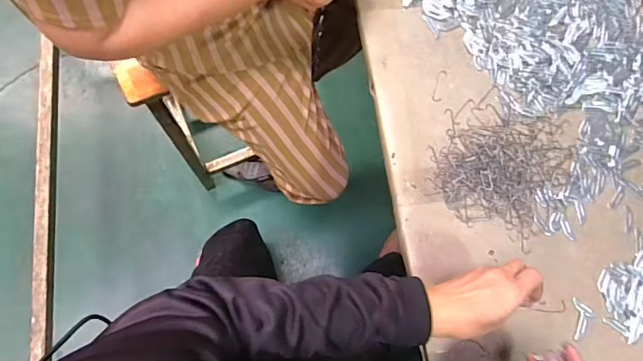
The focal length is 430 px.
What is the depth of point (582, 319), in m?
0.536
